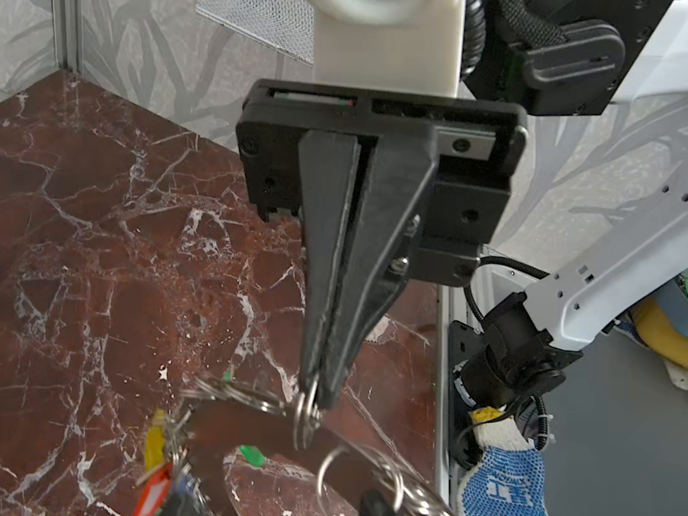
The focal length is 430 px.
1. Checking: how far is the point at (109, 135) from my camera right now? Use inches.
Approx. 24.3 in.
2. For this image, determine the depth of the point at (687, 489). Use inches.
Approx. 25.2 in.
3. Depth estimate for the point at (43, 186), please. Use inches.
Approx. 19.9 in.
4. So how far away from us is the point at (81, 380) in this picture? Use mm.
Approx. 381 mm.
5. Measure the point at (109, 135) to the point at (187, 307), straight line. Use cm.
Approx. 31.8 cm.
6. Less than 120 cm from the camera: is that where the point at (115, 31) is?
Yes.
